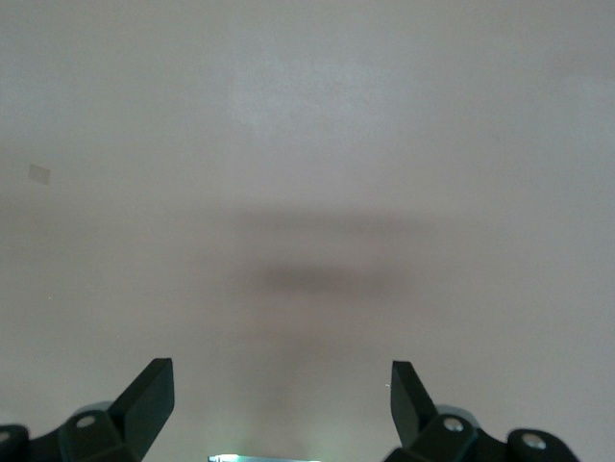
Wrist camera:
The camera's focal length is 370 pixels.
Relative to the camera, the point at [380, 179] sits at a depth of 534 millimeters.
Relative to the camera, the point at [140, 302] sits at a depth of 582 millimeters.
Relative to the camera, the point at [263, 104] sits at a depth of 514 millimeters.
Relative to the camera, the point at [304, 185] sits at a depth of 537 millimeters.
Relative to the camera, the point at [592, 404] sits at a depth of 610 millimeters.
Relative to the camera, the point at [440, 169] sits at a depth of 530 millimeters.
